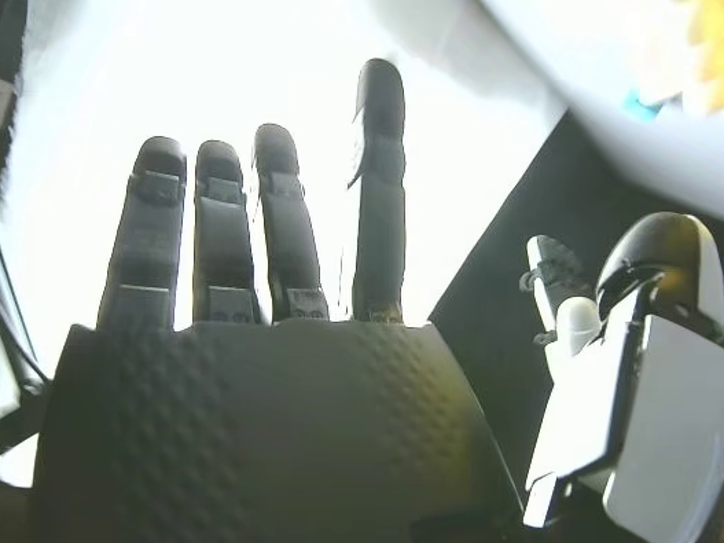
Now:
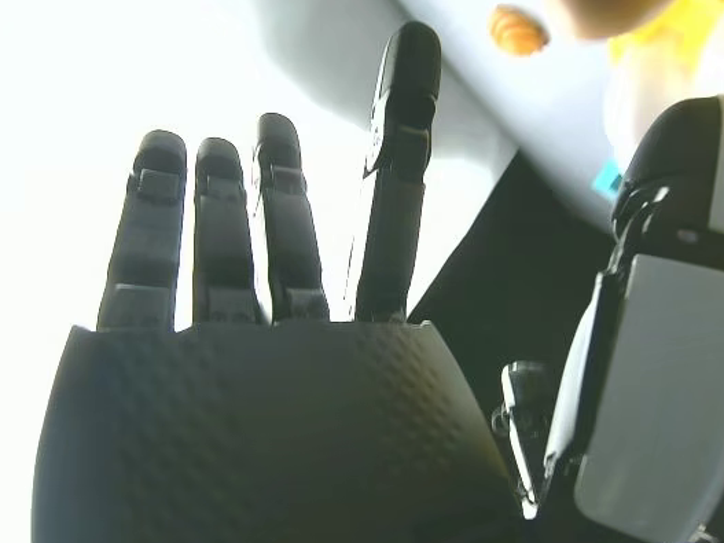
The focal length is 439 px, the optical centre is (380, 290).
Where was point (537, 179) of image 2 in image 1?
[586, 139]
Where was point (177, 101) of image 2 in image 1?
[300, 33]
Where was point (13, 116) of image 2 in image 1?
[199, 34]
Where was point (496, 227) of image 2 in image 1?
[549, 185]
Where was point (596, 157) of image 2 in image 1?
[627, 90]
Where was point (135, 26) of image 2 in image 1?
out of view
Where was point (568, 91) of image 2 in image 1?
[589, 18]
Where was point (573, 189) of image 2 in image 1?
[619, 142]
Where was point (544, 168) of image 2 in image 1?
[590, 123]
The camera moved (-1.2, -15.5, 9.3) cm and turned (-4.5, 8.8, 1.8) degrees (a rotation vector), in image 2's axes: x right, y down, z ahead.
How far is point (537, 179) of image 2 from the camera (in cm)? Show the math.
In image 1: (586, 139)
Lens distortion: small
With the camera's turn undone = (586, 139) rotated by (4.5, -8.8, -1.8) degrees = (508, 104)
Parallax in y = 104 - 179 = -75 px
Pixels from centre = 104 - 290 = -186 px
Depth = (focal length · move down - pixels from centre · move ahead) / parallax = (439 · (-15.5) - (-186) · 9.3) / (-75) = (-6804.5 - (-1729.8)) / (-75) = -5074.7 / (-75) = 67.7 cm
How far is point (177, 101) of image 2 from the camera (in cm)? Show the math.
In image 1: (300, 33)
Lens distortion: small
With the camera's turn undone = (300, 33) rotated by (4.5, -8.8, -1.8) degrees = (212, -25)
Parallax in y = -25 - 101 = -126 px
Pixels from centre = -25 - 290 = -315 px
Depth = (focal length · move down - pixels from centre · move ahead) / parallax = (439 · (-15.5) - (-315) · 9.3) / (-126) = (-6804.5 - (-2929.5)) / (-126) = -3875 / (-126) = 30.8 cm
